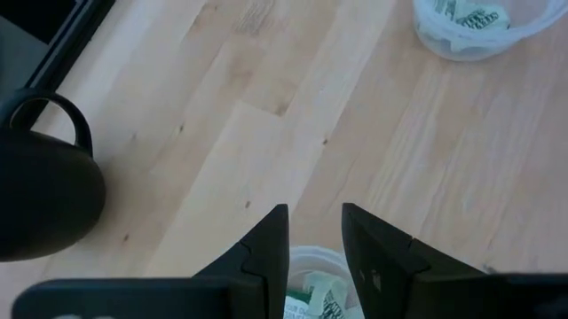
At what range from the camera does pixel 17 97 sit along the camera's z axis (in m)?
0.211

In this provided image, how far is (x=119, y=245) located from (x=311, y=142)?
194 millimetres

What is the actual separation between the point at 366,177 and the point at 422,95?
0.085 metres

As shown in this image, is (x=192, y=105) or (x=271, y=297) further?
(x=192, y=105)

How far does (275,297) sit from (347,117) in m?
0.200

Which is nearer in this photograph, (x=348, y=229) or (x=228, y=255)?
(x=228, y=255)

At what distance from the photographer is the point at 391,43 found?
0.257 meters

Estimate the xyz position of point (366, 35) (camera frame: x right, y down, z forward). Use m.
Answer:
(0.075, -0.118, 0.264)

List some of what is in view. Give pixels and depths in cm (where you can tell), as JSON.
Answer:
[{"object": "dark green mug", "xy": [40, 195], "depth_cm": 20.0}, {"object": "clear cup", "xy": [312, 276]}]

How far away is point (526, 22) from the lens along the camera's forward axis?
220mm

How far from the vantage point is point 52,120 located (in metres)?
0.306

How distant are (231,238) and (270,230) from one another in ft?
0.554

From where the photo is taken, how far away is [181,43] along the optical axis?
30.1 centimetres

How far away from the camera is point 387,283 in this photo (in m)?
0.068

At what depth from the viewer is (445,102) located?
235 millimetres

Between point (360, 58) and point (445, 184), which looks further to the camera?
point (360, 58)

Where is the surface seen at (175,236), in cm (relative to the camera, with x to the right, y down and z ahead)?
(-9.6, 6.4, 24.8)

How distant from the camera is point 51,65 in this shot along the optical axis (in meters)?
0.308
